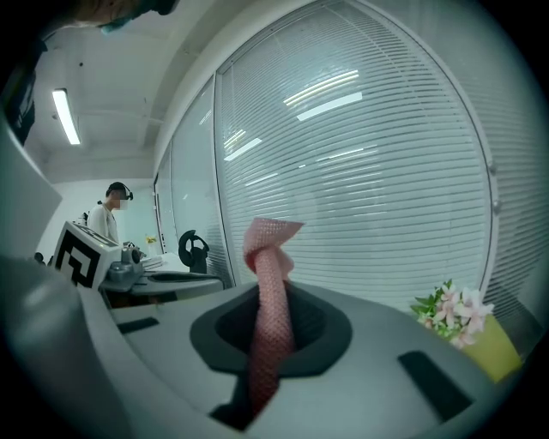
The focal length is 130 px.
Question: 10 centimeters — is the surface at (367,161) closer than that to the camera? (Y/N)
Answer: N

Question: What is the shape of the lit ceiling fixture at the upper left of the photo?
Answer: A long, narrow rectangle.

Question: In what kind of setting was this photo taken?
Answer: An indoor room resembling an office or laboratory.

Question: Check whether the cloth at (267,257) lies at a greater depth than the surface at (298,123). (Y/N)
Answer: N

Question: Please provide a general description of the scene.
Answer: A fisheye view shows an indoor room with a pink textured strip of material standing in the foreground, in front of a dark opening in a grey surface. Behind it are large glass panels with horizontal blinds, and pink and white flowers are visible at the right. At the left, a person wearing a dark cap and a light top stands in the background near some equipment.

